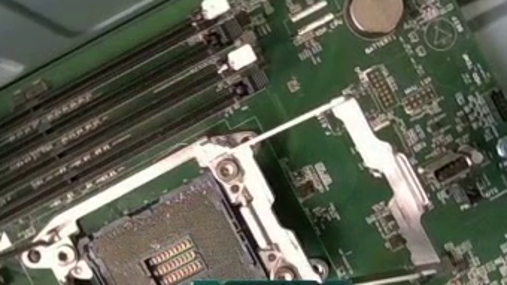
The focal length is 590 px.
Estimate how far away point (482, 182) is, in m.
0.227
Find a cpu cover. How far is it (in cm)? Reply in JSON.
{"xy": [392, 187], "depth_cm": 22.6}
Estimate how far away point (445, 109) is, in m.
0.227
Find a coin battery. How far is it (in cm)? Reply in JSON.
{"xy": [375, 6], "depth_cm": 22.1}
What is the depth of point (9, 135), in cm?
22.9
